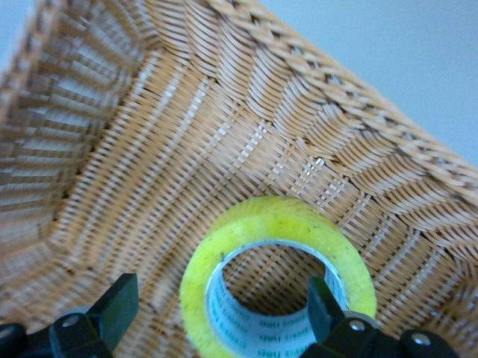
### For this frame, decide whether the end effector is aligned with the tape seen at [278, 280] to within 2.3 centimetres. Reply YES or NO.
NO

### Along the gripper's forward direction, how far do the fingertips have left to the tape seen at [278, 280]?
approx. 5.1 centimetres

